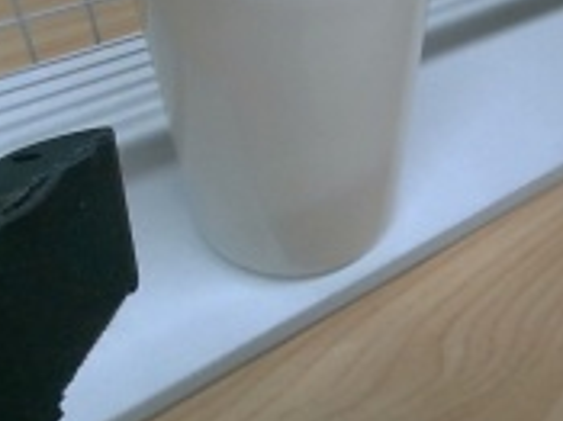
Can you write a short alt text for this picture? A pale cylindrical container stands on a white ledge beside a wood-grain surface, with a dark object at the left edge.
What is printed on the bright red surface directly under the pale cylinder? That surface is white, not red, and no print is visible.
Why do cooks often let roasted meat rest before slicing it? Resting helps the meat hold on to its juices when it is cut.
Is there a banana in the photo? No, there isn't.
Which lies at a shorter distance from the camera: the cup located at (284,49) or the point at (484,290)? cup located at (284,49)
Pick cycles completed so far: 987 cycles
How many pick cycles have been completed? 987 cycles
